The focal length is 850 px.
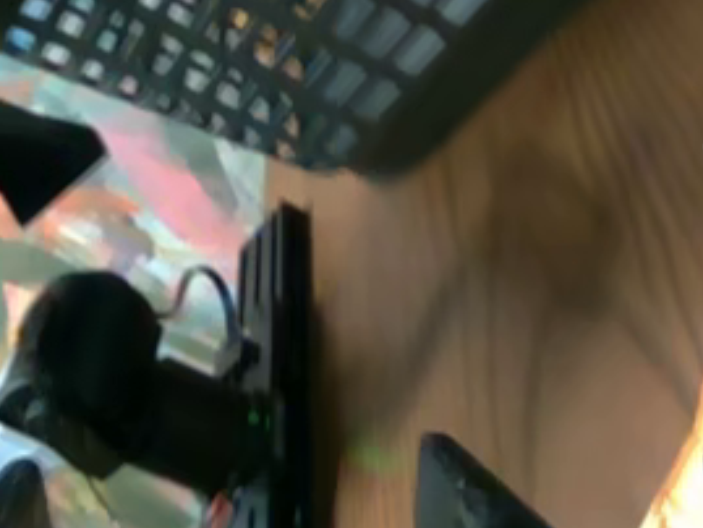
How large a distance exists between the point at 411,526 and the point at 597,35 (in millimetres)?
235

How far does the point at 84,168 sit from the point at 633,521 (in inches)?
9.80

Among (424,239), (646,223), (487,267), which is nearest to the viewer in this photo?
(646,223)

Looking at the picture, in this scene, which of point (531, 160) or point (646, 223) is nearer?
point (646, 223)

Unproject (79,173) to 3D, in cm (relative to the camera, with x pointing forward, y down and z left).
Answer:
(36.5, -4.0, 12.2)

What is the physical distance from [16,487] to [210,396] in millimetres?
382

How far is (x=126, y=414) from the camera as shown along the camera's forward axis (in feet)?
1.37

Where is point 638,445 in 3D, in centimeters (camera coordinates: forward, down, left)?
(29.5, 5.7, -9.0)

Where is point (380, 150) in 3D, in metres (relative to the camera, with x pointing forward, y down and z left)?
(0.495, -0.066, -0.015)

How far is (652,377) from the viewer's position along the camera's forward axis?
0.993 ft

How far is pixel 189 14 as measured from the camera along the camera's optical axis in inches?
16.25

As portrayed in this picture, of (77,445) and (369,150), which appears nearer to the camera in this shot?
(77,445)

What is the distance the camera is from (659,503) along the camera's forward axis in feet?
0.81

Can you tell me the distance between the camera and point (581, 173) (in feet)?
1.24

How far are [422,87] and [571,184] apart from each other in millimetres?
113

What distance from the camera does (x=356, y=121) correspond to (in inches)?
18.75

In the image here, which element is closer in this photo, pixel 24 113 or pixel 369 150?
pixel 24 113

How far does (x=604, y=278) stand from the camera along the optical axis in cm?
34.1

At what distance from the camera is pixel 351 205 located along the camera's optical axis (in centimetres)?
56.4

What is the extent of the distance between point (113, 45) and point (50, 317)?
144 mm

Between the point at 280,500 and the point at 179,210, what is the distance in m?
0.71

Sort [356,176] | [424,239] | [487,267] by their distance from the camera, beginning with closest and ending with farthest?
1. [487,267]
2. [424,239]
3. [356,176]

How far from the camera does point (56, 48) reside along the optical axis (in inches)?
16.56
